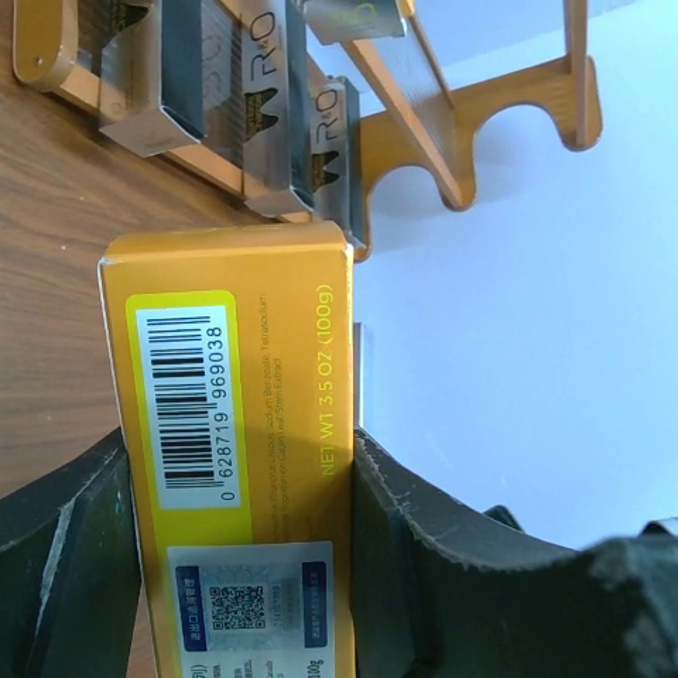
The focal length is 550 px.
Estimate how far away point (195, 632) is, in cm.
12.4
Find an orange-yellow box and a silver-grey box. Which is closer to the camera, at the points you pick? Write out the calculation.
Orange-yellow box: pixel (229, 321), depth: about 10.4 cm
Silver-grey box: pixel (276, 62), depth: about 46.8 cm
Compare the depths: 10.4 < 46.8
Answer: orange-yellow box
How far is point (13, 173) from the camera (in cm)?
30.2
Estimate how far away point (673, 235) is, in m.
0.617
